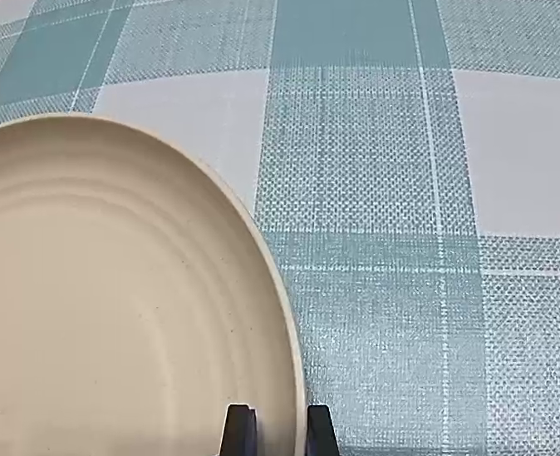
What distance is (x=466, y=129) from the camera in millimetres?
178

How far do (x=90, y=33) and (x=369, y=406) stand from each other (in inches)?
8.61

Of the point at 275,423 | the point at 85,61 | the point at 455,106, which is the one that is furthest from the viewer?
the point at 85,61

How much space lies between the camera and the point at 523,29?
0.657 feet

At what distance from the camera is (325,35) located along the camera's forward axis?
209 millimetres

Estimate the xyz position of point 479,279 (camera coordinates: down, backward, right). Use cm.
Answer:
(1.5, -15.1, 6.3)

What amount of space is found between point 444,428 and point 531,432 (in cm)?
2.7

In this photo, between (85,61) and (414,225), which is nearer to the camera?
(414,225)

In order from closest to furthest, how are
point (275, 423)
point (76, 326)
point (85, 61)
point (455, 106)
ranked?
point (275, 423)
point (76, 326)
point (455, 106)
point (85, 61)

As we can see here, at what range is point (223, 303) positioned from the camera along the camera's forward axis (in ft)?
0.478

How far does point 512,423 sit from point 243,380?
79mm

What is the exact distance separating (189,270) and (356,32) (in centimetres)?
12.7

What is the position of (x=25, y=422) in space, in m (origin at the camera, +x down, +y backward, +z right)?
(0.060, -0.140, -0.082)

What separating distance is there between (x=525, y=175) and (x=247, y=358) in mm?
115

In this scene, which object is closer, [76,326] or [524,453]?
[524,453]

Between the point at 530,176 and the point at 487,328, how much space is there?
60 mm

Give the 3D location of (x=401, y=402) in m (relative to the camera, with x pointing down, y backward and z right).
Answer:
(0.049, -0.137, 0.035)

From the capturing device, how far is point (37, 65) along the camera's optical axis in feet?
0.765

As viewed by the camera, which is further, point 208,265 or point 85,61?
point 85,61

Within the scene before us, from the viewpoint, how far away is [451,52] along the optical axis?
197 millimetres

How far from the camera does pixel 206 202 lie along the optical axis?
6.00 inches

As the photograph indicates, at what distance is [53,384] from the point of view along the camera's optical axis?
144 mm

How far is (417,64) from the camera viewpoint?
0.641 feet
